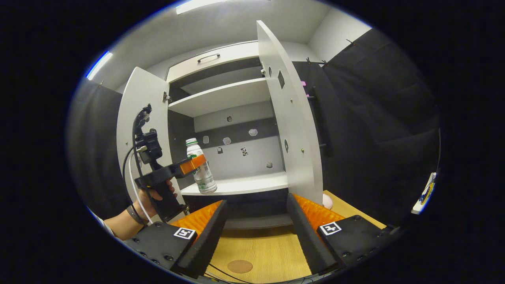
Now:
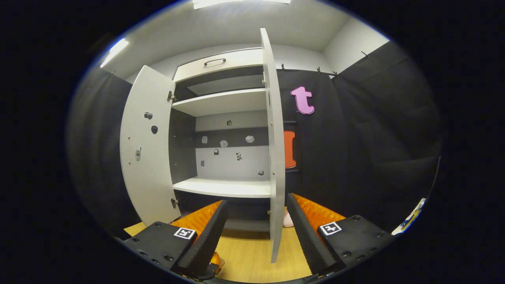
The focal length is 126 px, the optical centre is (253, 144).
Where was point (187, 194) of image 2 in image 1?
[195, 198]
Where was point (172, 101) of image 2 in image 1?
[168, 102]
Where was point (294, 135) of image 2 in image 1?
hidden
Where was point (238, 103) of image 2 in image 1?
[238, 96]
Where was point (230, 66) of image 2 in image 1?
[226, 60]
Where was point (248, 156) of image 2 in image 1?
[254, 150]
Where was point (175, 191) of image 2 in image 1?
[184, 197]
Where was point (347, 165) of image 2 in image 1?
[351, 150]
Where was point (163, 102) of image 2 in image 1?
[159, 103]
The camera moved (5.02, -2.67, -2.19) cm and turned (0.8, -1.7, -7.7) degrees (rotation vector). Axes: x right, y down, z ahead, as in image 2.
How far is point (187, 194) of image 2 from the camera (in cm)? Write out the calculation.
Match in image 1: (195, 198)
Lens distortion: too large to triangulate
Depth by eye ~ 62.0 cm
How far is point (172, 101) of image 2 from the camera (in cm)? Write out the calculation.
Match in image 1: (168, 102)
Lens distortion: too large to triangulate
Depth by eye ~ 50.8 cm
